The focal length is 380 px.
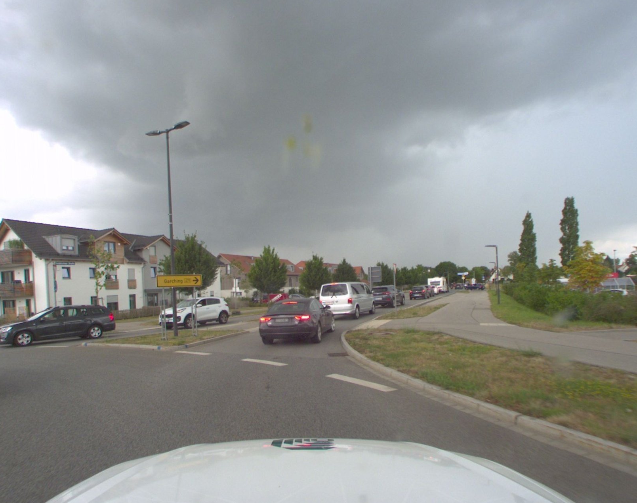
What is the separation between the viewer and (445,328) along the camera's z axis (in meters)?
12.9

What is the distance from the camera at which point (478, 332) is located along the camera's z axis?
38.6ft

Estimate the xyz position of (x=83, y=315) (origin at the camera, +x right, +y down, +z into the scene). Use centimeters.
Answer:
(-1027, 278, 1597)

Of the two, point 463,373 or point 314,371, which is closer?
point 463,373

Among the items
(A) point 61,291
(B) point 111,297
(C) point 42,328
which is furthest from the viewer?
(B) point 111,297

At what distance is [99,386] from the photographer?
253 inches

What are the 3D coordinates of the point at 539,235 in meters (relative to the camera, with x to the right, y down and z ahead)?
(43.85, -2.69, 80.25)

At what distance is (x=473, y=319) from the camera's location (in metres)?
16.3

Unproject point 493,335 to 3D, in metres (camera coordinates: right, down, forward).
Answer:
(4.90, 2.39, 10.99)

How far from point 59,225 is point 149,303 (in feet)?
42.0

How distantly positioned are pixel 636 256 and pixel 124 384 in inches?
781

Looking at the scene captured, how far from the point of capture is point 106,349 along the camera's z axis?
11857 millimetres

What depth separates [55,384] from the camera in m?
6.67

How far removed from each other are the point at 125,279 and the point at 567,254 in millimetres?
78701

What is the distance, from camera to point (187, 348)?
37.4 feet

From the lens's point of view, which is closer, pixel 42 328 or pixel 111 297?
pixel 42 328

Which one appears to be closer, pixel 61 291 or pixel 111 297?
pixel 61 291

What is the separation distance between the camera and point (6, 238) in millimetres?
36203

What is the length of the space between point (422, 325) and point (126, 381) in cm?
1051

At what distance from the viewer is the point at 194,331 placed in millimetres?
16352

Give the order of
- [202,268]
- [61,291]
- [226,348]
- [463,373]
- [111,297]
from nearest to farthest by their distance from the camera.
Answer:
[463,373] < [226,348] < [202,268] < [61,291] < [111,297]

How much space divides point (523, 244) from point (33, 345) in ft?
281

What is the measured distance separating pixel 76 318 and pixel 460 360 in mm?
15457
